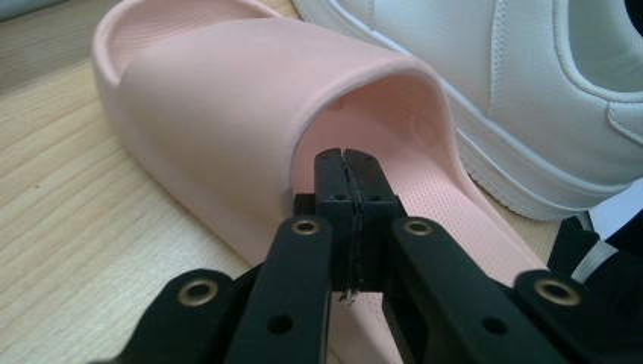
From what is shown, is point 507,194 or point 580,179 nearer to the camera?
point 580,179

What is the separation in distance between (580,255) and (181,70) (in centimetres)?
35.5

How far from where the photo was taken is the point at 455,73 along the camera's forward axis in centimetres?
16.7

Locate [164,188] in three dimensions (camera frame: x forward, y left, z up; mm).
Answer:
(149, 71, -3)

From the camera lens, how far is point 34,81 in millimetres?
159

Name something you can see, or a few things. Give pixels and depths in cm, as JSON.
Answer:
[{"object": "pink slipper", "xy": [213, 99], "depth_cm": 10.9}, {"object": "white sneaker", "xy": [533, 78], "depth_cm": 14.6}]

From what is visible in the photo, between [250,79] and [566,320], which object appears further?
[250,79]

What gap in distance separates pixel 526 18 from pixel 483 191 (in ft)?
0.305

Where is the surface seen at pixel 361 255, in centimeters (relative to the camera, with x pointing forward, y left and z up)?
(8.5, -1.0, -1.9)

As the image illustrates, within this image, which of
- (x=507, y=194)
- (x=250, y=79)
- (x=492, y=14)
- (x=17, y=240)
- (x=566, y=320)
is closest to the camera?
(x=566, y=320)

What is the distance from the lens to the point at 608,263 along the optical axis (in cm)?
28.8

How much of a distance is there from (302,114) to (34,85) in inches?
6.18

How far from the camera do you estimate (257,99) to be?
0.324 feet

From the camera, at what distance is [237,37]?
0.113m

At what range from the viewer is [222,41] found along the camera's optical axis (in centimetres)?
11.0

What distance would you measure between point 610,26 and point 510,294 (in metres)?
0.149

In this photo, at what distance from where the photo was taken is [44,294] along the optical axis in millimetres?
119

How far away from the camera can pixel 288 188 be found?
0.089m
